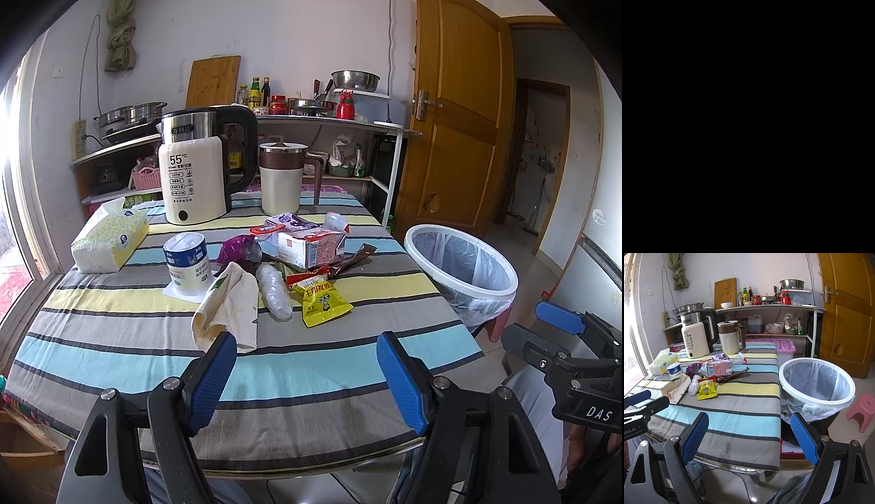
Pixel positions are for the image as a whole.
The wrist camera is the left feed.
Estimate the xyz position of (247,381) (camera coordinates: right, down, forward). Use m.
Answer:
(-0.049, 0.090, 0.174)

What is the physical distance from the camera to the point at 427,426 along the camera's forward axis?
5.7 centimetres

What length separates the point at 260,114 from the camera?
3.422 feet

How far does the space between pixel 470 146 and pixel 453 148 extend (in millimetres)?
140

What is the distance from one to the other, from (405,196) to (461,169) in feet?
1.416

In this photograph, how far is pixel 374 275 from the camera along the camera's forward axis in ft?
1.011

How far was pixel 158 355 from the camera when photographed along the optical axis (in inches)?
7.06

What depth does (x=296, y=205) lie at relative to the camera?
1.479 feet

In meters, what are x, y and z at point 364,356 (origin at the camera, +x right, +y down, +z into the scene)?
(0.050, 0.077, 0.202)

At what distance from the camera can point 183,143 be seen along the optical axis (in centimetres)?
32.6

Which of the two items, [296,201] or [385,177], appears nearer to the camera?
[296,201]

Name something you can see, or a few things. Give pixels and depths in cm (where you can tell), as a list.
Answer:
- purple wrapper (237, 249): 26.7 cm
- crumpled clear plastic bottle (274, 291)
- dark wrapper (351, 259): 31.0 cm
- pink carton (310, 248): 26.3 cm
- white kettle (194, 186): 37.1 cm
- blue-white tub (186, 264): 23.0 cm

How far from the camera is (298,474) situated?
0.117 m

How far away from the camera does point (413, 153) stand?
1094mm

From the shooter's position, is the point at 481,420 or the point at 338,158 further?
the point at 338,158

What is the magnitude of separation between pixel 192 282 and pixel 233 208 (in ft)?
0.920

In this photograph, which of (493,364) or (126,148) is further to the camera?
(126,148)

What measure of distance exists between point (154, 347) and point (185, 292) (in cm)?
8.0
